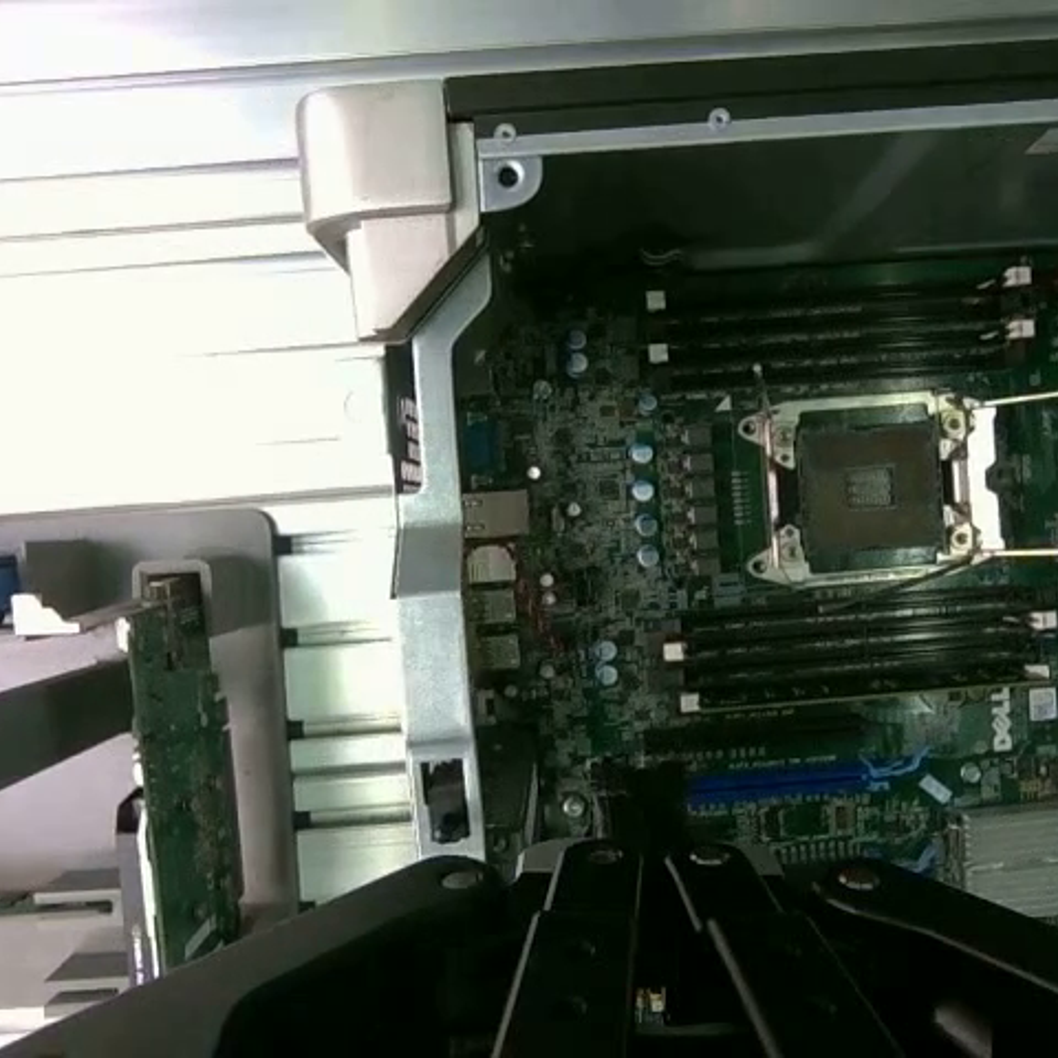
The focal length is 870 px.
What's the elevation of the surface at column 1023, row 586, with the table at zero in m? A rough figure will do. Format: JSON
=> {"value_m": 0.02}
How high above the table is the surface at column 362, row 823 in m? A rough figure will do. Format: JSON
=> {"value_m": 0.00}
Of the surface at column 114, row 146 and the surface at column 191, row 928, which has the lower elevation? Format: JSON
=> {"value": "surface at column 114, row 146"}
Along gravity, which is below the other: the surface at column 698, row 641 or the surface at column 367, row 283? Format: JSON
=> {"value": "surface at column 698, row 641"}
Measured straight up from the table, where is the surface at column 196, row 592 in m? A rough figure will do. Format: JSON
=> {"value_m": 0.04}
